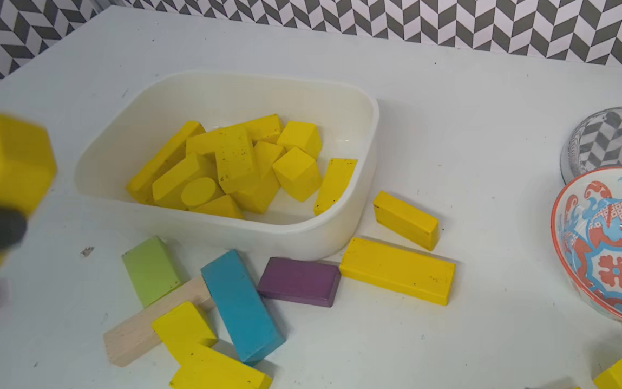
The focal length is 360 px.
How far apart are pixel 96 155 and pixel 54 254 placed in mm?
91

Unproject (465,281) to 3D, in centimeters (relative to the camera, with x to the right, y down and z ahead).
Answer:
(12.7, 6.7, 27.7)

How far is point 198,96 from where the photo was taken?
16.89 inches

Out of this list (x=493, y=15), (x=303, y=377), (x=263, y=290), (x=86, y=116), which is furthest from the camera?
(x=86, y=116)

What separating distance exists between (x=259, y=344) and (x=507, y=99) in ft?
1.17

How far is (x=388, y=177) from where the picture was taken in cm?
35.9

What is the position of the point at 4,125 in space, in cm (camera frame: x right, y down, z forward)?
(-10.7, -2.3, 16.3)

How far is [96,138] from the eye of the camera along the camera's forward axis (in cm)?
38.5

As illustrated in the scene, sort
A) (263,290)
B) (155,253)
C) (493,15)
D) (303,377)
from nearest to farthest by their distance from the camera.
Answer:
(303,377)
(263,290)
(155,253)
(493,15)

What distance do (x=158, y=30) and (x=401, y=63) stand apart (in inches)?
15.65

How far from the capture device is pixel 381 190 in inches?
13.88

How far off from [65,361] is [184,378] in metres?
0.11

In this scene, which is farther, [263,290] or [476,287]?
[263,290]

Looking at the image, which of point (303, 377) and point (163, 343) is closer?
point (303, 377)

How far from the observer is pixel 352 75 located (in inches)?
18.73

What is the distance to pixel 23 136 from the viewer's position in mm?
164

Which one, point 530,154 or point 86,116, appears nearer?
point 530,154

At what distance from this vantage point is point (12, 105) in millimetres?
562

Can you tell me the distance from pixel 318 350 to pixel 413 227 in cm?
11.6

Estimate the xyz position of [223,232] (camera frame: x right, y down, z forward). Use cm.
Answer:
(-6.3, 2.8, 30.4)

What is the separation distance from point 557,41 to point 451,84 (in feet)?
0.47

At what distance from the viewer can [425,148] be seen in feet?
1.23

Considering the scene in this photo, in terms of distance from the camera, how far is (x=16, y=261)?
397 mm
